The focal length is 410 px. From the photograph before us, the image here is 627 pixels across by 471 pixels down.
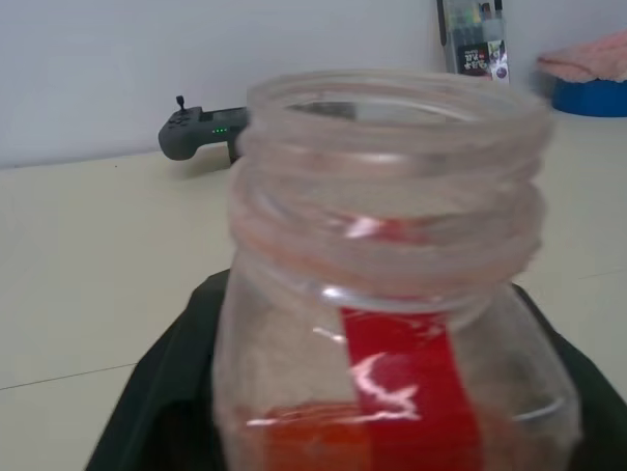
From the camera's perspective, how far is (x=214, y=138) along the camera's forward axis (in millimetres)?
456

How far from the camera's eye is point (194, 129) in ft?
1.476

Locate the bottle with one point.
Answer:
(406, 362)

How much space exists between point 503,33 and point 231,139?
0.387 metres

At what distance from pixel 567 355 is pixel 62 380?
248mm

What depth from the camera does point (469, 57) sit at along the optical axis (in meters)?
0.538

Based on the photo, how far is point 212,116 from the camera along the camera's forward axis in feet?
1.602

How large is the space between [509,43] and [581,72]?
113 millimetres

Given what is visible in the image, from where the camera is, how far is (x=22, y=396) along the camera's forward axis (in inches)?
8.58

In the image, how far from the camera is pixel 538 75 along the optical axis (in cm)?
62.4

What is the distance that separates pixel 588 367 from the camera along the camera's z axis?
0.228 feet

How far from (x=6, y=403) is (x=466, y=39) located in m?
0.600

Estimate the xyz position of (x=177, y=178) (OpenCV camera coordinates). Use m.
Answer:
(-0.155, -0.064, 0.469)

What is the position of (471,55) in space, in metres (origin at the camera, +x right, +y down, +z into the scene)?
(0.208, -0.237, 0.539)

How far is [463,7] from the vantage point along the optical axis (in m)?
0.542
